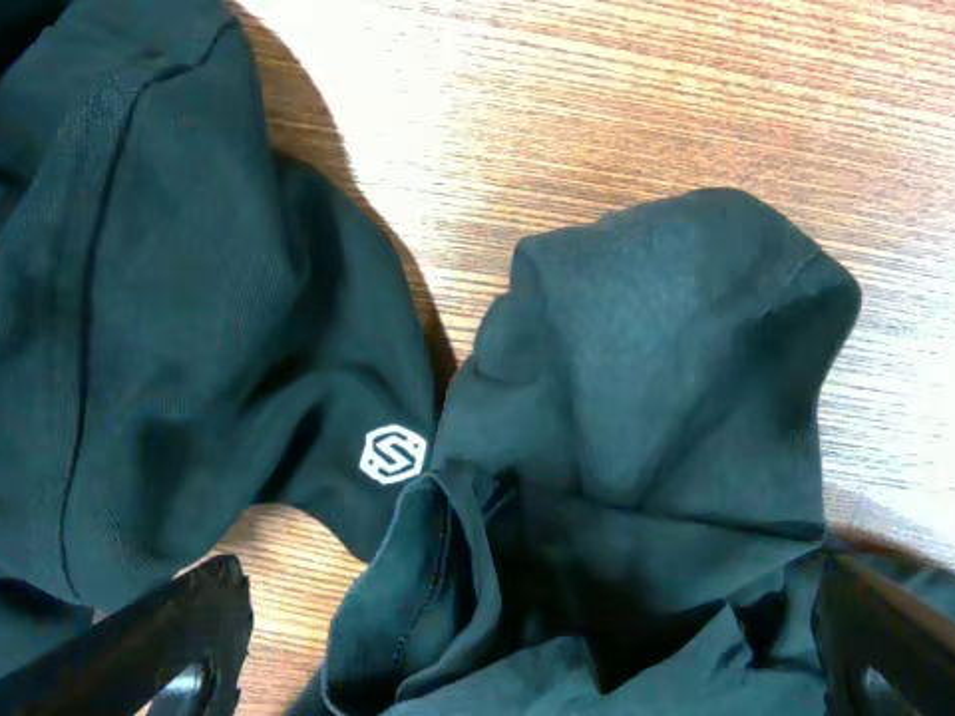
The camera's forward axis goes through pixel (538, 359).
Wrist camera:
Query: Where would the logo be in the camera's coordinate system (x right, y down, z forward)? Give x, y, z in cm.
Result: -4.0, 2.8, 18.0
